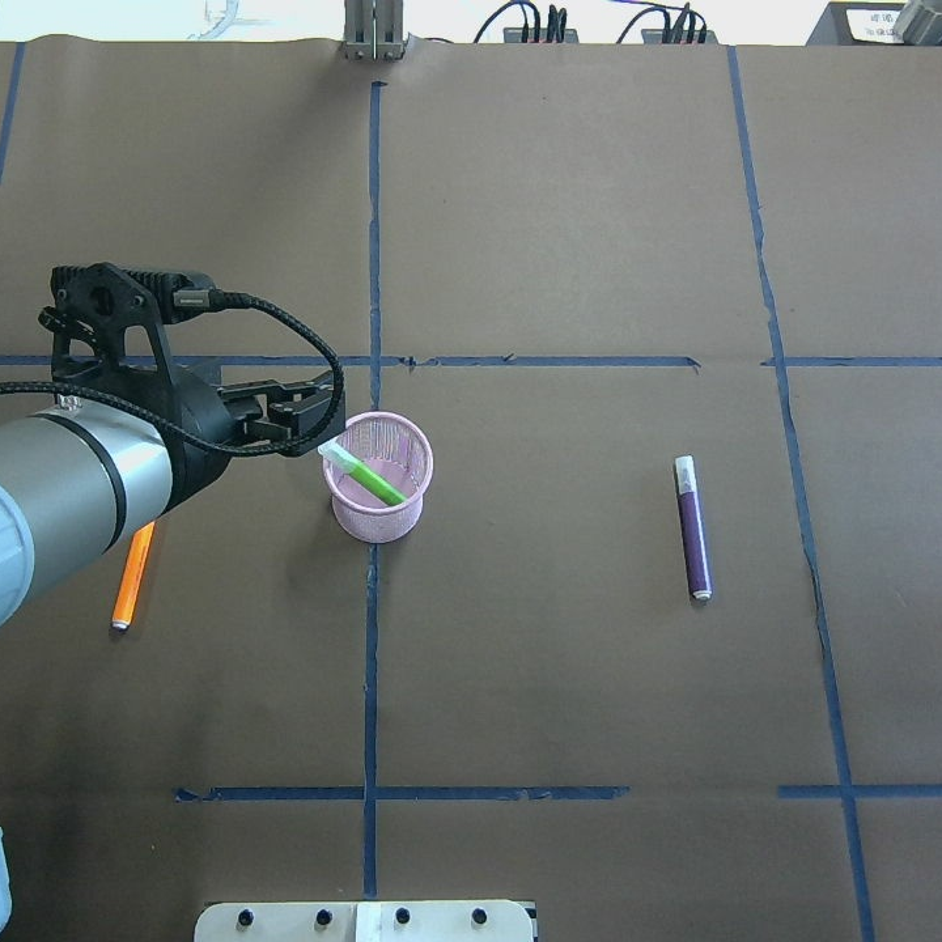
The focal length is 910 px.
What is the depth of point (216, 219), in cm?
95.4
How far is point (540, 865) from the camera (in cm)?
73.7
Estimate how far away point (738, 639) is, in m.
0.801
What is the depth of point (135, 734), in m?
0.768
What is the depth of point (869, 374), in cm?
89.6
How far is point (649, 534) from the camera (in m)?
0.839
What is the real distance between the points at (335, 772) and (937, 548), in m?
0.577
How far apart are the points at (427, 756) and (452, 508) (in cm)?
22.2
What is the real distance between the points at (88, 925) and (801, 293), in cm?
87.1
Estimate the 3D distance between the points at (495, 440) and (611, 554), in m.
0.151
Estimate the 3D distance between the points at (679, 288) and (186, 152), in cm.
53.9
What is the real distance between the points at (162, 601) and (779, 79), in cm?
87.1
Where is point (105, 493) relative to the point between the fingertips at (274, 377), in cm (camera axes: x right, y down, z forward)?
-4.9, 7.4, -21.2
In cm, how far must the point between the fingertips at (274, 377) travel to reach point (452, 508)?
27.6
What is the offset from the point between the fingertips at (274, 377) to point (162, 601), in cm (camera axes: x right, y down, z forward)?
-12.4, 18.0, 18.7
